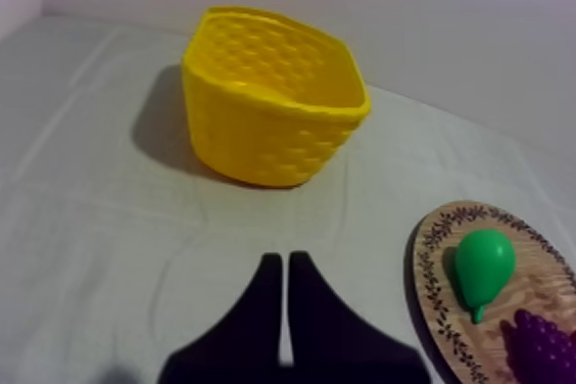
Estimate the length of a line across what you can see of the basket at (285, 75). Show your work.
True span: about 17.1 cm
Edge pixels: (183, 67), (350, 134)
Span in the image = sqrt((350 - 183)^2 + (134 - 67)^2) = 180 px
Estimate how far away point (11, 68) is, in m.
0.470
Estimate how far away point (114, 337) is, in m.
0.259
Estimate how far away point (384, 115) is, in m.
0.653
